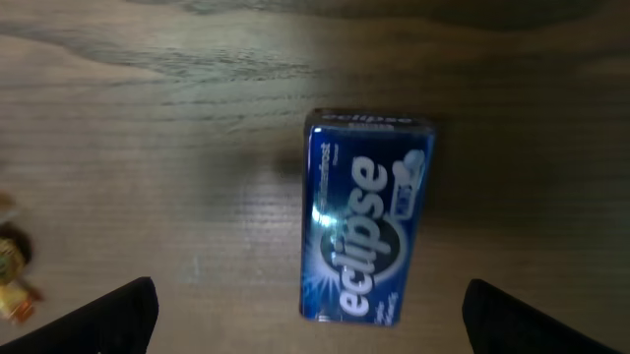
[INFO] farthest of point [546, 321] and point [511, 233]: point [511, 233]
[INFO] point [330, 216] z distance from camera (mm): 102
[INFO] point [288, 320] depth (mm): 148
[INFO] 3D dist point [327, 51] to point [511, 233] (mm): 99
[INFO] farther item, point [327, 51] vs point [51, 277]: point [51, 277]
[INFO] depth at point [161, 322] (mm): 152
